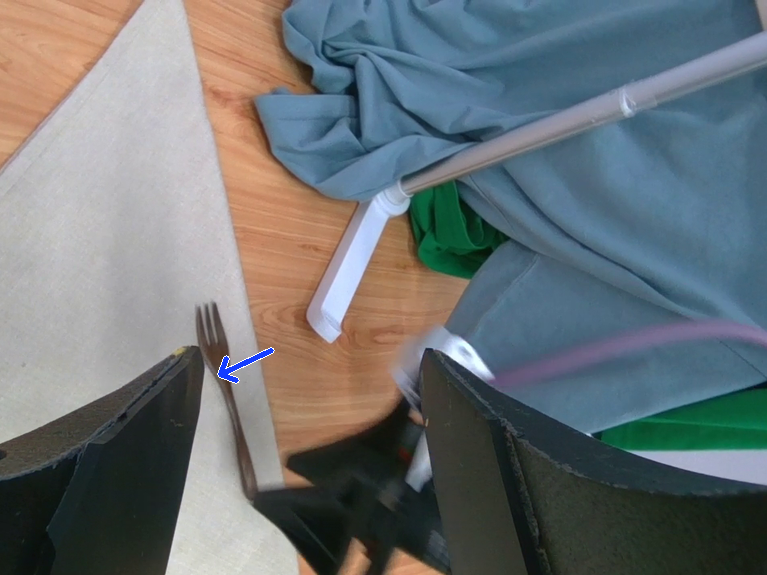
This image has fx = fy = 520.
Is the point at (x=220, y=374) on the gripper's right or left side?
left
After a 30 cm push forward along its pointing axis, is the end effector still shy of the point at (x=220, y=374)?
No.
